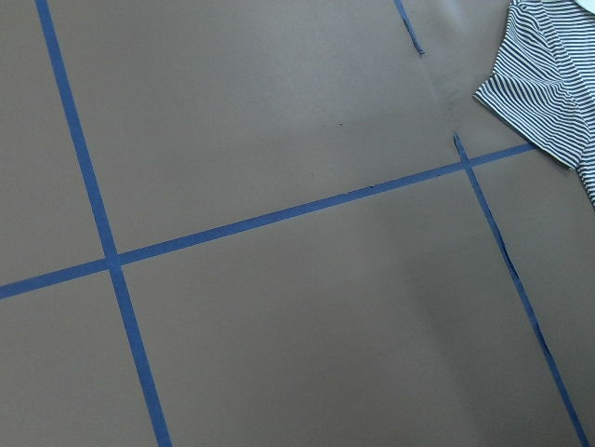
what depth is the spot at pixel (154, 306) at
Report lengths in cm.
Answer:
36.9 cm
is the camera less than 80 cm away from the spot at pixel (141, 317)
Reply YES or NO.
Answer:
YES
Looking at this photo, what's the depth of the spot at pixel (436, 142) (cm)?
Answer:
50.9 cm
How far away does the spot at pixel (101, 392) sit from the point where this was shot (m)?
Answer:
0.341 m
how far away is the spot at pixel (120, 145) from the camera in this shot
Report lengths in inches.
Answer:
15.6 in
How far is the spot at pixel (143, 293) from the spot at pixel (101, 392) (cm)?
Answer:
8.2 cm
